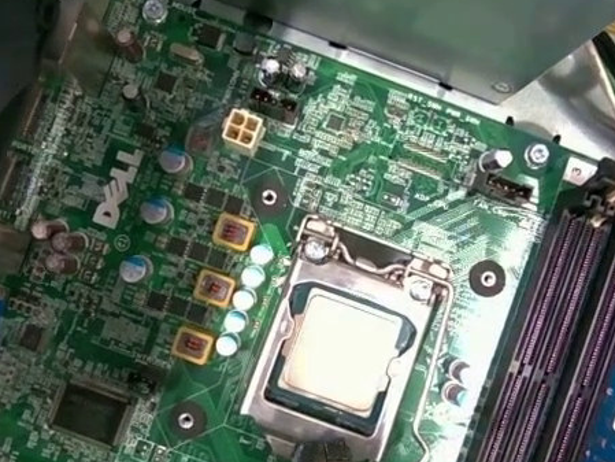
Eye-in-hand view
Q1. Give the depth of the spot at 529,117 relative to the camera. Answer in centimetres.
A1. 19.0 centimetres

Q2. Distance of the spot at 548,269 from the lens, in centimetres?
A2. 17.4 centimetres

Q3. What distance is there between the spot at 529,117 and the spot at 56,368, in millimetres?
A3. 178 millimetres

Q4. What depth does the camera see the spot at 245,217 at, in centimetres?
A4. 17.4 centimetres

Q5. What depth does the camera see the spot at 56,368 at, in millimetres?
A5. 168 millimetres

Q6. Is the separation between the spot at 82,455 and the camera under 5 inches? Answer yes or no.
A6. No

